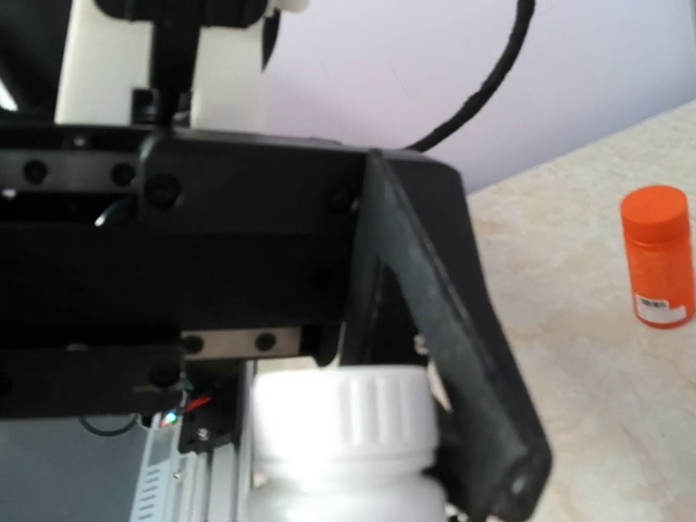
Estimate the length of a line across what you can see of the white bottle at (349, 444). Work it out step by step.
Actual size ≈ 2.7 cm
Edges: (255, 444), (436, 444)
Apparent size = 436 - 255 = 181 px
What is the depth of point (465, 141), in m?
0.737
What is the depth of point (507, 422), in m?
0.073
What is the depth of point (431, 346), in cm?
9.2
